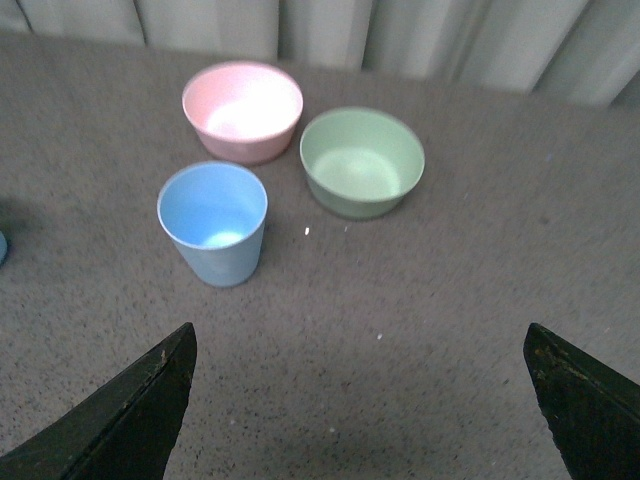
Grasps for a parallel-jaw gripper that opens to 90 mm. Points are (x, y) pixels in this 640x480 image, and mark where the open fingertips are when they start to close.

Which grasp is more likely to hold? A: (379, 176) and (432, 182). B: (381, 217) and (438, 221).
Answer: A

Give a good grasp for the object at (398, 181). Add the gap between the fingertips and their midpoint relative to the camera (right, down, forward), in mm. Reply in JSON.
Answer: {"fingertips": [[366, 193], [417, 228]], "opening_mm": 58, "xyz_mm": [67, -32, 377]}

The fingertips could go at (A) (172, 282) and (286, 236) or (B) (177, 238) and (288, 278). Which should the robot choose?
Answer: A

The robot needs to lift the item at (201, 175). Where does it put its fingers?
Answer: [[156, 237], [276, 217]]

